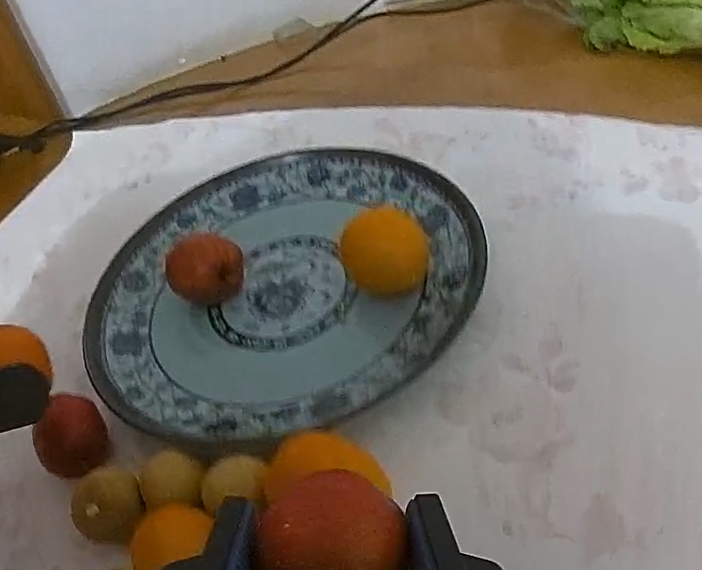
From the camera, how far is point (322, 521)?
0.330 ft

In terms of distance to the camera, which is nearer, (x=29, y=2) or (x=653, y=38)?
(x=653, y=38)

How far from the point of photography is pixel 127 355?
0.235 metres

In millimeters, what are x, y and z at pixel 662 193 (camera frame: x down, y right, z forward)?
(-49, 151, 254)

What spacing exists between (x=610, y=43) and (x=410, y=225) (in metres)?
0.302

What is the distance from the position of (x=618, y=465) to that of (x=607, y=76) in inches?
11.92

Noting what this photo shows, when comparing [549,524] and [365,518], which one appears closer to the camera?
[365,518]

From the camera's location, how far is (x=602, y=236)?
0.242 metres

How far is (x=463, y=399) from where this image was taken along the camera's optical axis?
0.653ft

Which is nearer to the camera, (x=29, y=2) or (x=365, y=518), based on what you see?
(x=365, y=518)

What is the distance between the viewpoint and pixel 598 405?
0.185 metres

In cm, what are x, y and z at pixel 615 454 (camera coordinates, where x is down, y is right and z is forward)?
(5.3, 8.7, 17.1)

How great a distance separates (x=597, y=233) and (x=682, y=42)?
0.828ft

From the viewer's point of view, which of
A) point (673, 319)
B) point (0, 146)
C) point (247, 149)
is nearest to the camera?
point (673, 319)

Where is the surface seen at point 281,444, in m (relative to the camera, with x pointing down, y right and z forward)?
(0.050, -0.022, 0.179)

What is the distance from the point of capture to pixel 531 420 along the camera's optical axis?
0.187 meters

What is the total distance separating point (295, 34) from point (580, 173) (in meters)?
0.354

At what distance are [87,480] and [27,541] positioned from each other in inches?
1.99

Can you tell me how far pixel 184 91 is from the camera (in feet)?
1.566

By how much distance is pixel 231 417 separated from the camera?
0.668ft

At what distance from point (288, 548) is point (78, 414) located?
132mm

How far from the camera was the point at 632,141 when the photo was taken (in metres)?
0.289

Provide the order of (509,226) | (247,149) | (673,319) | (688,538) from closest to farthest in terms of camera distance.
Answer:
(688,538), (673,319), (509,226), (247,149)
